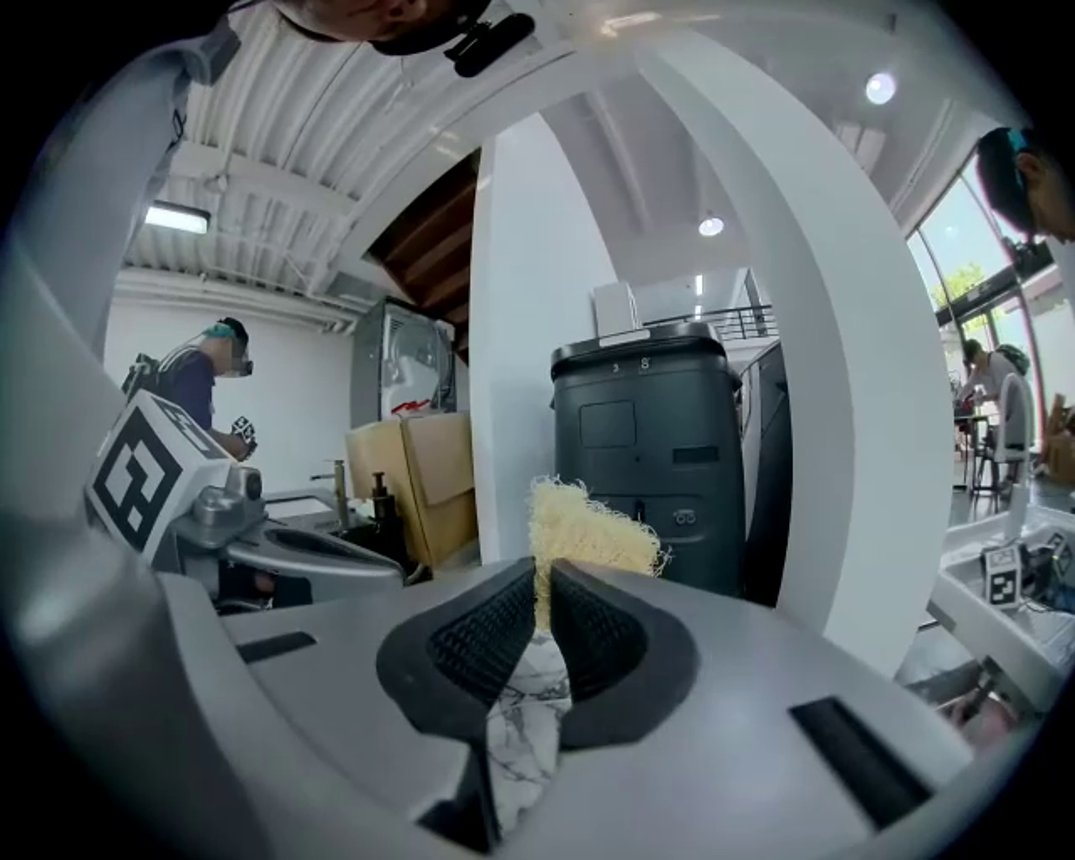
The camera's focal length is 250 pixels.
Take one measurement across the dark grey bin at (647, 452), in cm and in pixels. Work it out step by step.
True span ≈ 53.7 cm
Edge pixels: (554, 466), (741, 456)
Span in pixels = √((741 − 554)² + (466 − 456)²) = 187 px
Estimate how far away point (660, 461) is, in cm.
62.5
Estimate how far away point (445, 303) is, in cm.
227.9
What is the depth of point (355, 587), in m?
0.109
